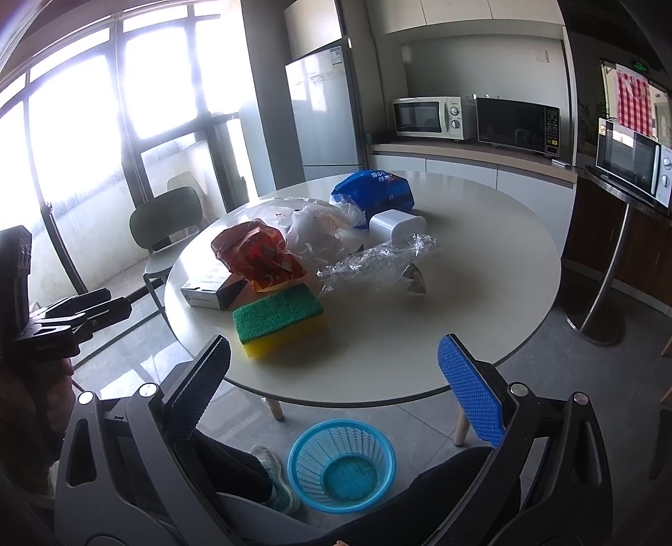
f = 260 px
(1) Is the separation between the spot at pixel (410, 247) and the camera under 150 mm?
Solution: no
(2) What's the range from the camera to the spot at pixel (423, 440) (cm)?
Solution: Estimated at 70.2 cm.
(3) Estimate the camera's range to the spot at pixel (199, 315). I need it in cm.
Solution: Maybe 31.0 cm.
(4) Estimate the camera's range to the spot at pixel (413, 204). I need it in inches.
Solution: The camera is 19.5 in from the spot at pixel (413, 204).
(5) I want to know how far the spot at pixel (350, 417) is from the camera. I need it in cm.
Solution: It's roughly 84.0 cm from the lens.
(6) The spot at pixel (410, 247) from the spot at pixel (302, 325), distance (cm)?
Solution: Close to 14.4 cm.
